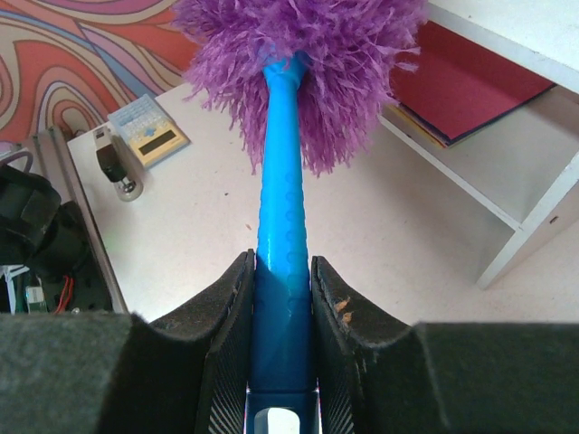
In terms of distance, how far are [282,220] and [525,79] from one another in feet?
1.152

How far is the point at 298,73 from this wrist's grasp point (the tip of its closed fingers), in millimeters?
103

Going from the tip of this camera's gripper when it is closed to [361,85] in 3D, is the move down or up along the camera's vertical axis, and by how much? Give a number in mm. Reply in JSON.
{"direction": "up", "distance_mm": 89}

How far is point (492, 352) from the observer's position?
0.033 metres

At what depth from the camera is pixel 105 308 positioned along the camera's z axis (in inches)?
16.73

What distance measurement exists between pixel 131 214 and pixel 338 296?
18.71 inches

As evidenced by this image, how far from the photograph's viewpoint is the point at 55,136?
63.6cm

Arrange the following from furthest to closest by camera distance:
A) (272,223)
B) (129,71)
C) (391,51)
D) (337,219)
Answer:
(129,71) > (337,219) > (391,51) > (272,223)

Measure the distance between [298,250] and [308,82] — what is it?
11.1cm

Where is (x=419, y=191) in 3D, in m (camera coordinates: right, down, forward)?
(0.168, -0.038, 0.458)

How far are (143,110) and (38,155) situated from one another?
0.198 metres

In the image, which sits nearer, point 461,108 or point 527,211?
point 527,211

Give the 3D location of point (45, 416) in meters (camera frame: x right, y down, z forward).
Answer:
(-0.021, 0.017, 0.030)

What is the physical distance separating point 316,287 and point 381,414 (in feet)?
0.209

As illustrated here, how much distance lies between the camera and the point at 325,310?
0.091 m

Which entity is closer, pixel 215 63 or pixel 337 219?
pixel 215 63

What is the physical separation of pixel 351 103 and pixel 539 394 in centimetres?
18.2

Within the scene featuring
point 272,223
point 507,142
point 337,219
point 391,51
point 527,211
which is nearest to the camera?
point 272,223

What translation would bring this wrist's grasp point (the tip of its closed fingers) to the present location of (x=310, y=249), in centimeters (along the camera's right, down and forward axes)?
(2.8, 1.7, 28.6)

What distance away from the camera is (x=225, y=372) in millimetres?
73

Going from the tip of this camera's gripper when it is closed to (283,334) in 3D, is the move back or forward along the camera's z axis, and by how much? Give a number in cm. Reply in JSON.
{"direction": "back", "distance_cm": 4.2}

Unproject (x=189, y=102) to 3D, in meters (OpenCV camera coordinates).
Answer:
(-0.175, -0.209, 0.630)

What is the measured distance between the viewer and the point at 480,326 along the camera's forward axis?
3.4 cm

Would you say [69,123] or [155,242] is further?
[69,123]

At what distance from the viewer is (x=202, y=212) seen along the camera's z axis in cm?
49.1

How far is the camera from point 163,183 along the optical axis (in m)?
0.532

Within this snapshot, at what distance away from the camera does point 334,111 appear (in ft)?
0.642
